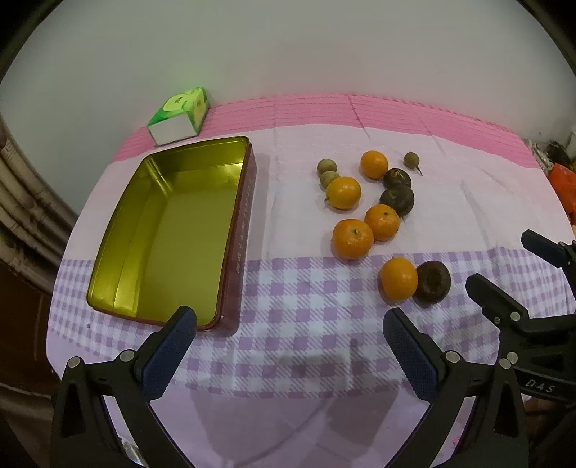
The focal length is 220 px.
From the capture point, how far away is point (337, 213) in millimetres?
247

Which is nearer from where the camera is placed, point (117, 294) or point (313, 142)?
point (117, 294)

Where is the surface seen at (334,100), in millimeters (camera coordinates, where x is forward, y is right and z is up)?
(386, 96, 297)

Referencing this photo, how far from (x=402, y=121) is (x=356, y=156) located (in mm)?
179

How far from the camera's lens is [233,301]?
0.182 meters

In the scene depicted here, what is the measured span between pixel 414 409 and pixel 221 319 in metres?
0.193

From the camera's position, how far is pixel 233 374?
171mm

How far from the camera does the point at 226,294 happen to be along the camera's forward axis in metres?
0.164

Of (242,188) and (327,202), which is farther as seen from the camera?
(327,202)

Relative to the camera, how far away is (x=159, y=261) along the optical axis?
0.233m

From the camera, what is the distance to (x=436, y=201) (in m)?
0.248

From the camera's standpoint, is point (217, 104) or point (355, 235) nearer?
point (355, 235)

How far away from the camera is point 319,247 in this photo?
228 millimetres

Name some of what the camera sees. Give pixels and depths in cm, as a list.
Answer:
- green tissue box (178, 116): 31.8 cm
- open tin (237, 230): 19.9 cm

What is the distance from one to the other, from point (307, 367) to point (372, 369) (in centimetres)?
5.8

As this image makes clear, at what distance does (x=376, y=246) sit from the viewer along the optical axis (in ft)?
0.733

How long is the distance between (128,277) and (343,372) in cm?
26.5

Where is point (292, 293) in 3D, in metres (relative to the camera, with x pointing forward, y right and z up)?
(0.206, 0.004, -0.048)
